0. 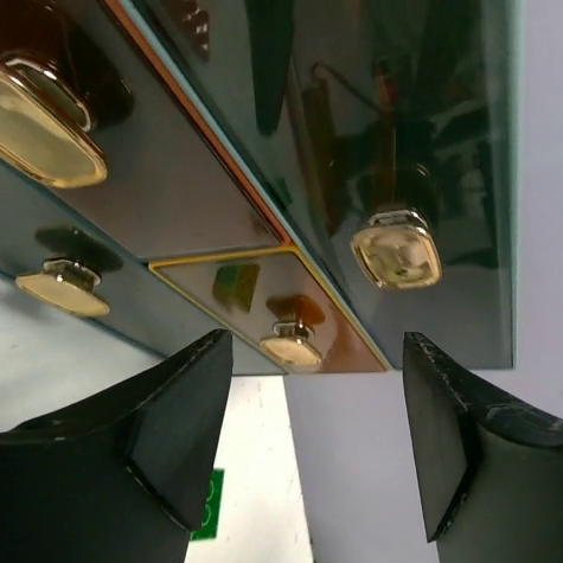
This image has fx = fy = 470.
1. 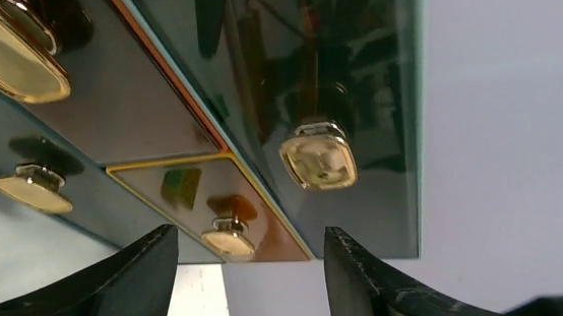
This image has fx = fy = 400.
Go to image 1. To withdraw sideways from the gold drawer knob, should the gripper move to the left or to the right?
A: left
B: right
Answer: B
